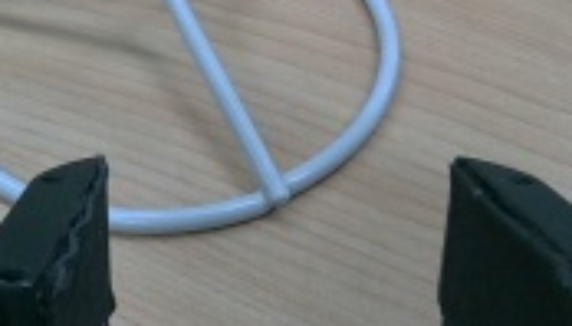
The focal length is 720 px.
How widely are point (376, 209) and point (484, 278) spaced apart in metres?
0.08

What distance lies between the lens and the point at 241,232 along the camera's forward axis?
6.59 inches

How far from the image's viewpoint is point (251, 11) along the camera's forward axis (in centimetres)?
21.7

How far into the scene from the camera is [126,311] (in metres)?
0.15

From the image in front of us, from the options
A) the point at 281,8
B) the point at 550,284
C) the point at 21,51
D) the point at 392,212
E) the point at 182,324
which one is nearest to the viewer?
the point at 550,284

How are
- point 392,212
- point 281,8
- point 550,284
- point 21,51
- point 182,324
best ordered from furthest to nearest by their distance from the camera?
1. point 281,8
2. point 21,51
3. point 392,212
4. point 182,324
5. point 550,284

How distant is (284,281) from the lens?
0.16 metres

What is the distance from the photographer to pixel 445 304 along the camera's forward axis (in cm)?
10.4

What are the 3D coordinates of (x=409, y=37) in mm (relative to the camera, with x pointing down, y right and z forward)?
(-37, 36, 215)

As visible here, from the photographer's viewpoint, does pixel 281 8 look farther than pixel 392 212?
Yes

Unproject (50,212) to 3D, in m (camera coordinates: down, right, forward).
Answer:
(0.006, -0.027, 0.081)

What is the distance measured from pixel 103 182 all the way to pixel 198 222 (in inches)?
2.85

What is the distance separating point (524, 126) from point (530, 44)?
3.4cm

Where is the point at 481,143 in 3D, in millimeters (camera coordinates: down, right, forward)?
(-5, 50, 191)

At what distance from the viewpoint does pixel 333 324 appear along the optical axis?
0.15 meters

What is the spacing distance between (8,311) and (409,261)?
114 millimetres

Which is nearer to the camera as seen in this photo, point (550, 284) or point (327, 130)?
point (550, 284)

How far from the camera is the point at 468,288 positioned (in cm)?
9.5

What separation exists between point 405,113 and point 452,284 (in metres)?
0.10

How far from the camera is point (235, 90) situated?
0.581 feet

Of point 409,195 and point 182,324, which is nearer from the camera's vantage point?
point 182,324

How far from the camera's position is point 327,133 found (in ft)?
0.62
